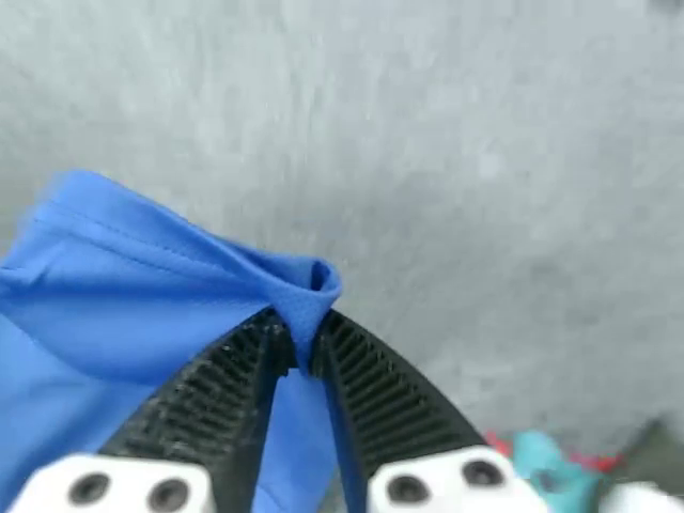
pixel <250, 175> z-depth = 0.240 metres
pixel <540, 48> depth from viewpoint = 0.251 metres
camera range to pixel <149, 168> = 0.238 metres
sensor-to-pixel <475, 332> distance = 0.236 metres
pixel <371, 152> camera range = 0.244 metres
